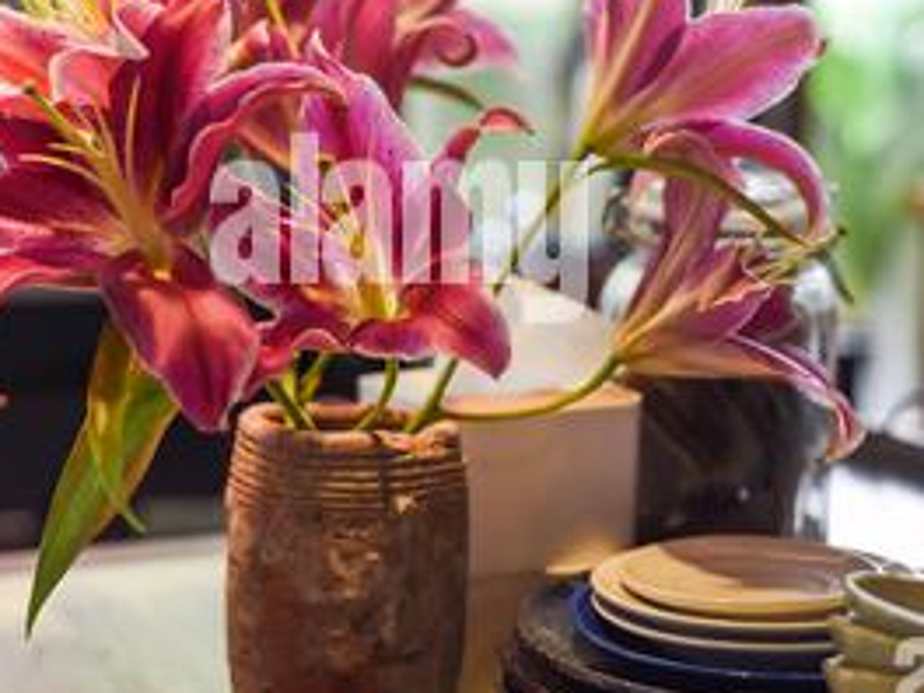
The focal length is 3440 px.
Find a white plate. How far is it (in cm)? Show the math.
Pixel: (694, 621)
Endpoints: (593, 589), (824, 638)
Size in pixels = √((824 − 593)² + (638 − 589)²) = 236 px
Actual size ≈ 11.2 cm
Distance from the camera = focal length × actual size ÷ size in pixels = 3440 × 11.2 ÷ 236 = 163.3 cm
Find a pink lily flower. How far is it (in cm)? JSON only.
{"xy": [78, 15], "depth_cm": 157.0}
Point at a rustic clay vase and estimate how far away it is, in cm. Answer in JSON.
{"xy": [344, 603], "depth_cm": 160.2}
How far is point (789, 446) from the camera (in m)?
1.853
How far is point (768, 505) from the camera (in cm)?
184.8
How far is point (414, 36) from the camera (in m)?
1.753
